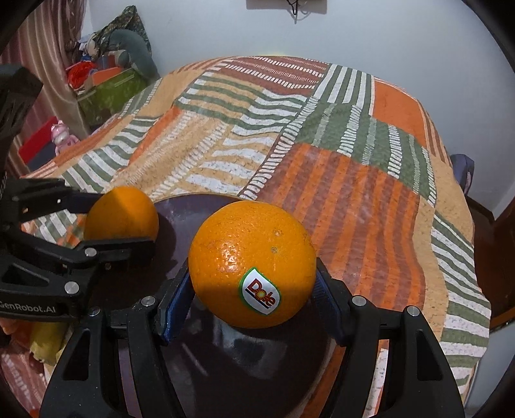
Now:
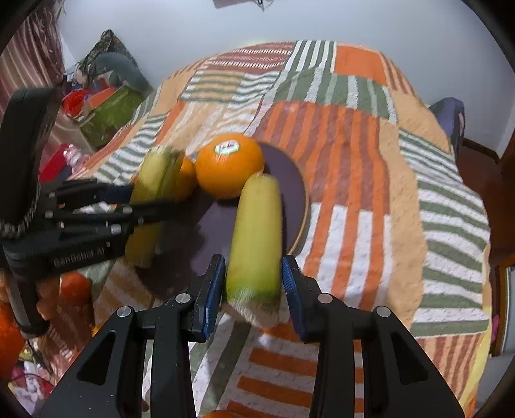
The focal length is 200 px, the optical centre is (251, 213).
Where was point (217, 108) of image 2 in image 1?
[218, 128]
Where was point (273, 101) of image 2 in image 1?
[295, 140]
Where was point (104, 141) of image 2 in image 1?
[98, 122]
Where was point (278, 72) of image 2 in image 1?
[306, 98]
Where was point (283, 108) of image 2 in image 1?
[308, 156]
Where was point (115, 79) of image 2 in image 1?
[125, 60]
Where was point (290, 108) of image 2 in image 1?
[317, 158]
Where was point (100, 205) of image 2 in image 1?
[56, 226]
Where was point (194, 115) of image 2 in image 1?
[187, 131]
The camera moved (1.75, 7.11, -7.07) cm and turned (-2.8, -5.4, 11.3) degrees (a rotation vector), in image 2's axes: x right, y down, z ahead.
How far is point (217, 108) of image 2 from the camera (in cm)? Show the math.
Same point in image 1: (218, 128)
Lens distortion: too large to triangulate
Depth ~ 32.5 cm
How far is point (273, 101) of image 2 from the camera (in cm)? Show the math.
Same point in image 1: (295, 140)
Lens distortion: too large to triangulate
Depth ~ 27.5 cm
